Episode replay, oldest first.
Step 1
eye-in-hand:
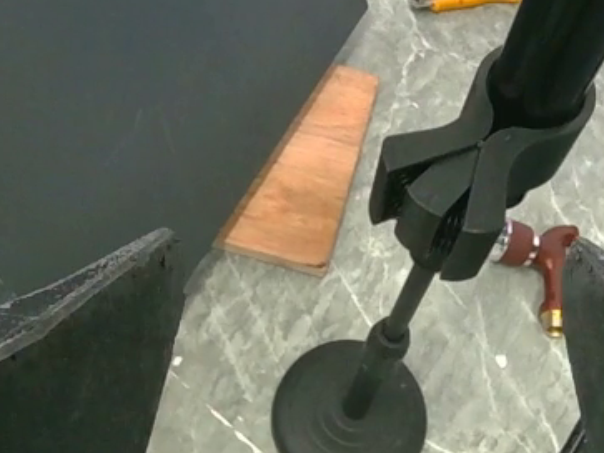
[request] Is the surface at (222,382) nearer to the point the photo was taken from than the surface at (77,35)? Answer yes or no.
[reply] no
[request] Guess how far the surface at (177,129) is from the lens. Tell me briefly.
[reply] 50.0 centimeters.
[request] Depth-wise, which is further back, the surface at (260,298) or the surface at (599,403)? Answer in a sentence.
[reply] I'd go with the surface at (260,298).
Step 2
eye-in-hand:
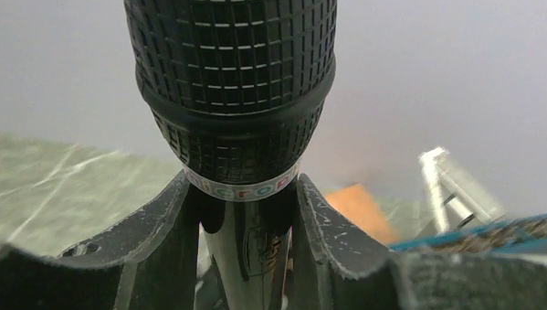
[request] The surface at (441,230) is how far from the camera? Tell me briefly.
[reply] Roughly 47.9 centimeters.
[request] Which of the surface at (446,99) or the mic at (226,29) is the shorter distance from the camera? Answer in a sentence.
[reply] The mic at (226,29) is closer.
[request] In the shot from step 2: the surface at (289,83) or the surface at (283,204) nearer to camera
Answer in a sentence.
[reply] It looks like the surface at (289,83) is nearer.
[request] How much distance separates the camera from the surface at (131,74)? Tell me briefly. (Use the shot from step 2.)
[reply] Approximately 56.0 centimeters.
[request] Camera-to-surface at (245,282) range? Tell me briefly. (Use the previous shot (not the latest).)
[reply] 57.2 centimeters from the camera.
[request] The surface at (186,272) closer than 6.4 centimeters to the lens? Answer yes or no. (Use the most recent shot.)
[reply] no
